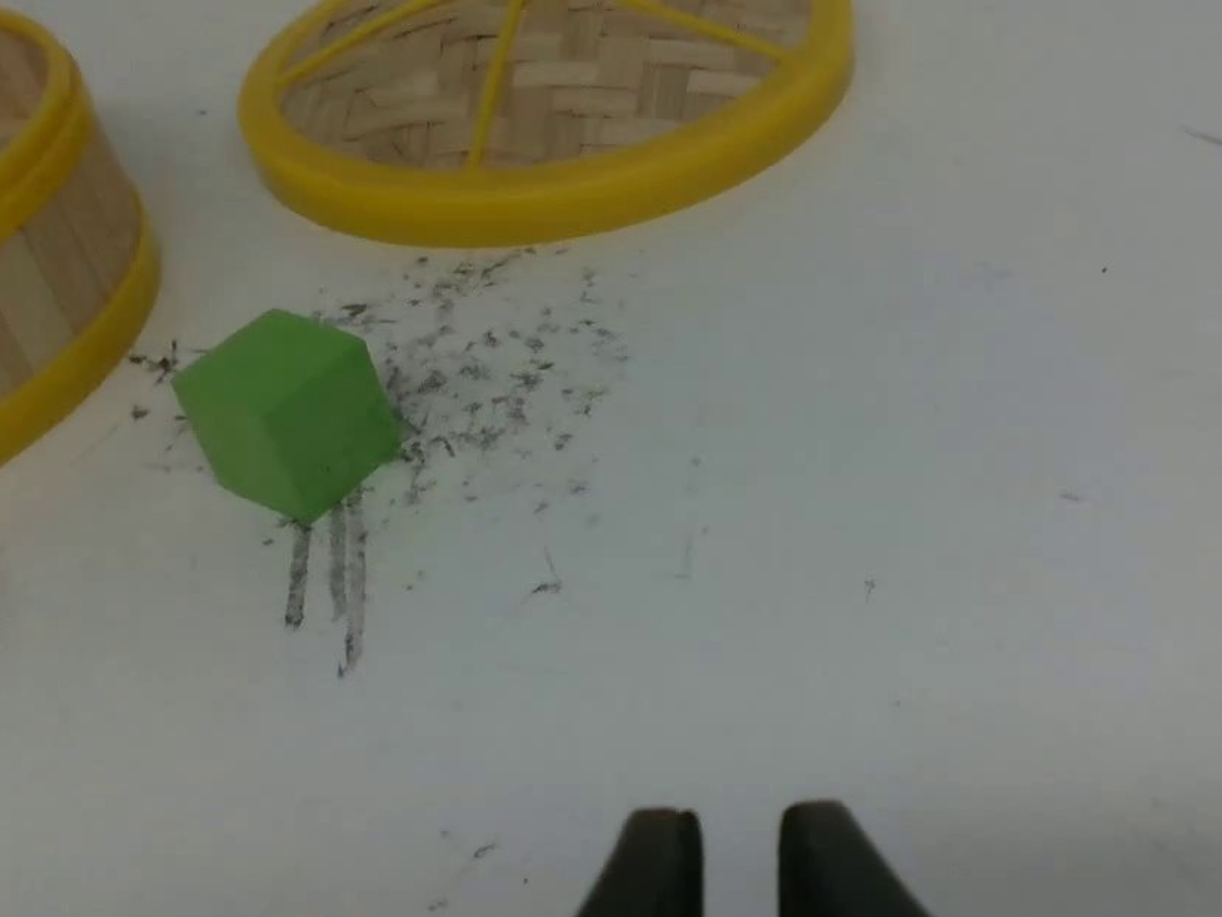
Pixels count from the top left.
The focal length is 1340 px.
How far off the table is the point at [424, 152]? Its height is 20 mm.
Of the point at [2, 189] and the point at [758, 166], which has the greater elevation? It's the point at [2, 189].
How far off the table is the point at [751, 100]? Its height is 18 mm.
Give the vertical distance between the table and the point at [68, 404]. It's 0 mm up.
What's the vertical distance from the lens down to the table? It's 213 mm up.
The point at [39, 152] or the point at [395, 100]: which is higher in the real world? It's the point at [39, 152].
